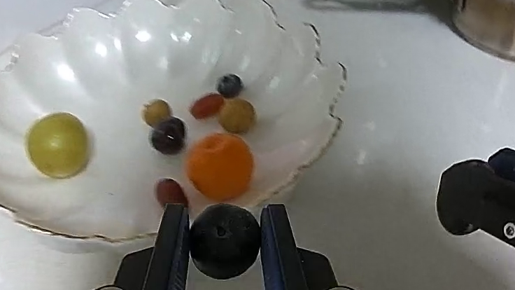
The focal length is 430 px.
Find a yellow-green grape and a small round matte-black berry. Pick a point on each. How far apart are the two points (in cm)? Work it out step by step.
Yellow-green grape: at (58, 145), depth: about 29.1 cm
Small round matte-black berry: at (224, 239), depth: about 11.7 cm
Gap in the image plane: about 11.9 cm
Depth gap = 29.1 - 11.7 = 17.4 cm
Distance = sqrt(gap in the image plane^2 + depth gap^2) = sqrt(11.9^2 + 17.4^2) = 21.1 cm
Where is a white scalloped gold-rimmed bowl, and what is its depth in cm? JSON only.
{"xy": [103, 66], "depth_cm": 39.9}
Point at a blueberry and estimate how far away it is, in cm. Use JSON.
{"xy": [229, 85], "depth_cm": 37.2}
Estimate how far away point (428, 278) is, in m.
0.238
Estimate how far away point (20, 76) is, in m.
0.348
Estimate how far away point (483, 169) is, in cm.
12.8
